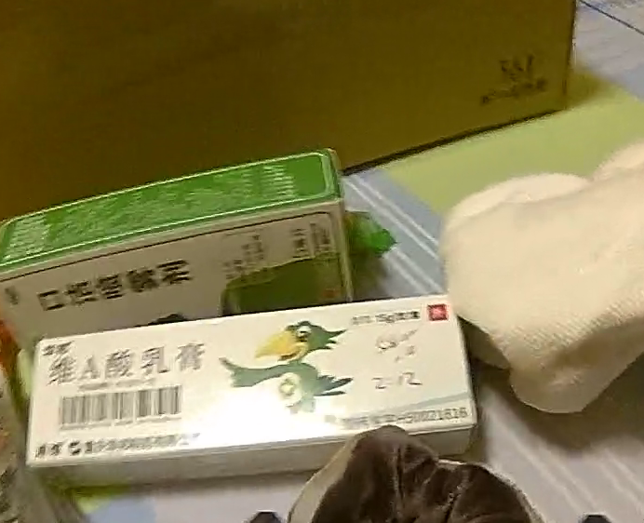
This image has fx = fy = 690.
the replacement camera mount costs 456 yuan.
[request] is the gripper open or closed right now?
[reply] it looks open, with two dark tips spread apart at the bottom edge.
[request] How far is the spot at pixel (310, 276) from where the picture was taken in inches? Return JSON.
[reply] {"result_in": 8.4}
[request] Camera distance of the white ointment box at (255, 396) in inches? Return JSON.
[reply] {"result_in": 7.1}
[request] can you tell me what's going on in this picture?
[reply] a white box with a green bird printed on it lies in front of a green and white box with chinese writing, and a big yellow-brown box sits behind them. there's a bunched-up cream fabric item on the right and something dark brown and shiny at the bottom. it's all on a patterned surface with green, white and bluish areas.
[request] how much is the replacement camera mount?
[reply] 456 yuan
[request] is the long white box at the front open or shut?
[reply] it looks shut
